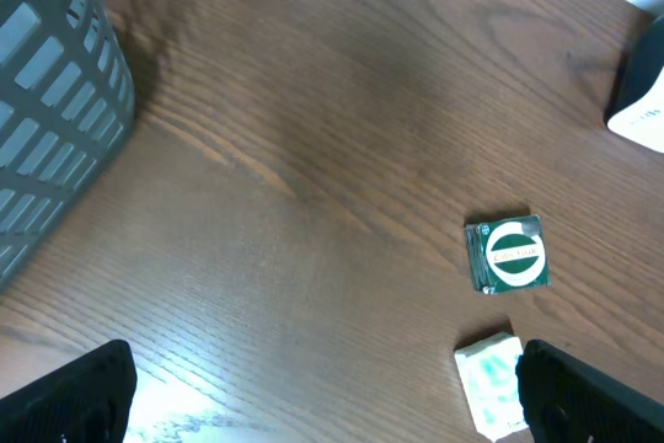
**How far is it, along the gripper's heading, from the fingertips to the grey slatted basket at pixel (31,84)?**
111 mm

**In the wrist camera, up or down from the end effector centerline, how far is the grey slatted basket at pixel (31,84)?**
51 mm up

**Left or right: which way must the jaws travel to line up with the grey slatted basket at pixel (31,84)?**
Left

